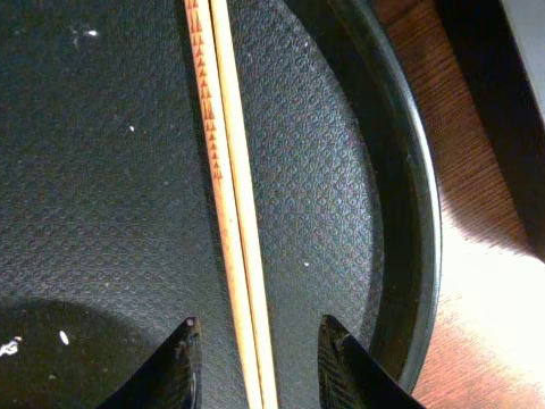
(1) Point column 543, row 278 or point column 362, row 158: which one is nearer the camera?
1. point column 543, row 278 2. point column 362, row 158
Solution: 2
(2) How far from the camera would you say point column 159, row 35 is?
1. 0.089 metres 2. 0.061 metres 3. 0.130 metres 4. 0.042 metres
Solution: 3
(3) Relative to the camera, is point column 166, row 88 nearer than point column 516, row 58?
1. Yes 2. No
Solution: 2
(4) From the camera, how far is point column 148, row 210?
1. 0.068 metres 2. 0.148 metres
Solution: 2
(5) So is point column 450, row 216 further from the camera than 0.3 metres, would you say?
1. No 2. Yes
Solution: 1
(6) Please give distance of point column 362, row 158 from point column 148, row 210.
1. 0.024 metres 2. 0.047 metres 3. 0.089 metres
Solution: 3
